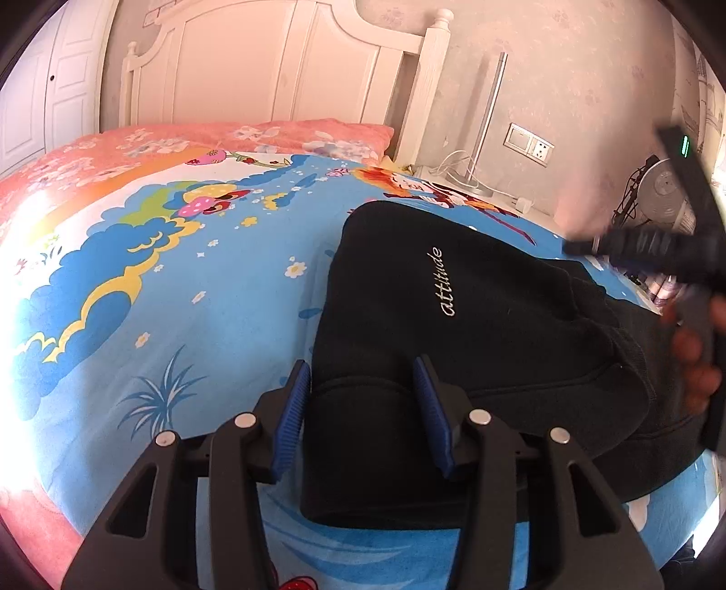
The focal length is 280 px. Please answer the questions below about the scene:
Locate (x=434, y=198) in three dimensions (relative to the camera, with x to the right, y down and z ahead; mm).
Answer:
(117, -164, 427)

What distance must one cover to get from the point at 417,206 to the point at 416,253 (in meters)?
0.220

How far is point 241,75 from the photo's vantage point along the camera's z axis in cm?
70.8

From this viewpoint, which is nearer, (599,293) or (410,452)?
(410,452)

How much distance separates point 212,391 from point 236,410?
0.056 ft

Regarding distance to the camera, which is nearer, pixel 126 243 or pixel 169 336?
pixel 169 336

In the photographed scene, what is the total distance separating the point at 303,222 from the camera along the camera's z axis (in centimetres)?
28.1

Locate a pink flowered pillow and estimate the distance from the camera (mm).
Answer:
(227, 136), 593 mm

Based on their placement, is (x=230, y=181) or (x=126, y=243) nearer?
(x=126, y=243)

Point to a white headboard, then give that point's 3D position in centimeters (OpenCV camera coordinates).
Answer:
[272,68], at (-30.7, -79.4, 68.5)

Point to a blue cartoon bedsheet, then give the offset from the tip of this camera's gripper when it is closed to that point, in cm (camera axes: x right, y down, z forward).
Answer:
(204,309), offset (-10.4, -2.8, 3.5)

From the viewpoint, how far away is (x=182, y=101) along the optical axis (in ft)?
2.593

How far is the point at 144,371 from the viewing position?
0.392 ft

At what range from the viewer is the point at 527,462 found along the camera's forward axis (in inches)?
2.38

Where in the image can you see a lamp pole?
(487, 118)

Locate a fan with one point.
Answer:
[667, 195]

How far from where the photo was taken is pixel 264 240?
243mm

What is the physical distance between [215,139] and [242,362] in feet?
2.407

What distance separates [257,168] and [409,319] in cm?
44.2

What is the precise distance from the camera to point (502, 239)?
0.363m

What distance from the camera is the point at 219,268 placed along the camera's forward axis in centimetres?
20.1

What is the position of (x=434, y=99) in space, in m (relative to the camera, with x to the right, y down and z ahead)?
(0.229, -0.635, 0.706)
